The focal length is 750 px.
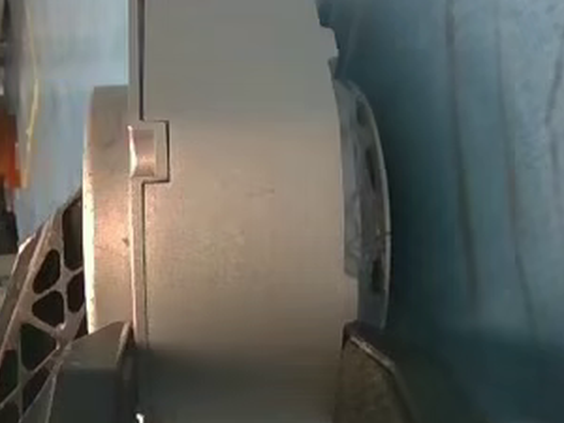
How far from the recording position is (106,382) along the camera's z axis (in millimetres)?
75

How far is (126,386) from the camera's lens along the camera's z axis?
0.076 meters

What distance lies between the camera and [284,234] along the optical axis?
91 millimetres

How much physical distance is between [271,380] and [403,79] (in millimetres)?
53

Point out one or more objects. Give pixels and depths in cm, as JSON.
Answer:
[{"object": "housing", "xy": [230, 279], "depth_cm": 9.0}]

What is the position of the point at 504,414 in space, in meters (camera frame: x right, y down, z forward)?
(0.029, 0.027, 0.103)

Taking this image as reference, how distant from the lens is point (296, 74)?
0.099m

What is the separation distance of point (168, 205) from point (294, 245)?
1.6 cm

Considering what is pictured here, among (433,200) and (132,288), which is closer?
(132,288)

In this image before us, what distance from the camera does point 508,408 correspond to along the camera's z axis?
10.2cm

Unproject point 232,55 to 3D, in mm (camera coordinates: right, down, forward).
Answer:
(-7, -20, 99)

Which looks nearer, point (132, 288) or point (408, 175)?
point (132, 288)

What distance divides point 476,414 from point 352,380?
18 mm

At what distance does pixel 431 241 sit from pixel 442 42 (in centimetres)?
2.8

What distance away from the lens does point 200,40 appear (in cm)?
10.1

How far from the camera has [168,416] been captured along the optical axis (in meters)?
0.093

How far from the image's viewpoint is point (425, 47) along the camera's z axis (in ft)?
0.376

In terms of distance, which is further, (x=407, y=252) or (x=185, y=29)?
(x=407, y=252)
